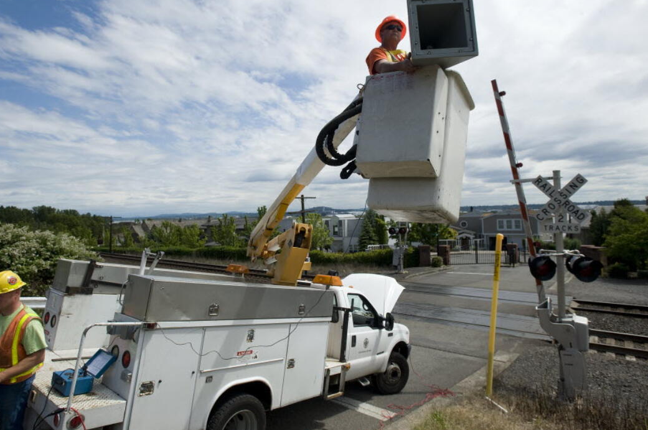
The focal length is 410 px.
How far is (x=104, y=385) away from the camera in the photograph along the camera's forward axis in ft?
12.0

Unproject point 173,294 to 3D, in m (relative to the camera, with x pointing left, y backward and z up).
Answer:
(1.32, -3.58, -0.70)

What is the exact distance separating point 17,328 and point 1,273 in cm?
51

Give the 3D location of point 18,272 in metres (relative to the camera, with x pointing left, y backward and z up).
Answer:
(7.30, -9.67, -1.38)

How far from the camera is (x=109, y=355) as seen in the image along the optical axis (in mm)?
3661

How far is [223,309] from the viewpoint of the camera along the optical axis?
391cm

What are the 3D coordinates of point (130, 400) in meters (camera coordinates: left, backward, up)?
(1.59, -3.37, -1.52)

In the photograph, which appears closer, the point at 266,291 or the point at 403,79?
the point at 403,79

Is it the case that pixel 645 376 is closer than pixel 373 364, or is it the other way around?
pixel 373 364

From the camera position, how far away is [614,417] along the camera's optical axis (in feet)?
17.0

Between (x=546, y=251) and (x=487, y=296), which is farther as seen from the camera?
(x=487, y=296)

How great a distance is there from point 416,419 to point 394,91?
4.47 m

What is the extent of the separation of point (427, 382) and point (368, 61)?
578 centimetres

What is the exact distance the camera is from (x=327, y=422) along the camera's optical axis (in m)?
5.47

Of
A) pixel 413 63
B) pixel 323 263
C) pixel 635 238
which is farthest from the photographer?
pixel 323 263

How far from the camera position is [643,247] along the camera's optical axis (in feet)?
68.0

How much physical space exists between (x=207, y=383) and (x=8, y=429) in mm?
1672

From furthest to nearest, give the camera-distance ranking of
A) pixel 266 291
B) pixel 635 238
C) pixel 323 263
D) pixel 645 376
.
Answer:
pixel 323 263
pixel 635 238
pixel 645 376
pixel 266 291

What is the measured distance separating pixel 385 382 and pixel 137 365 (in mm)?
4177

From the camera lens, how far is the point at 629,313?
12.2 m

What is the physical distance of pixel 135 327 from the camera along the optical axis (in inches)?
137

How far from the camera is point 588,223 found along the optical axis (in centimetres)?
668

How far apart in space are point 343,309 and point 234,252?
33.3m
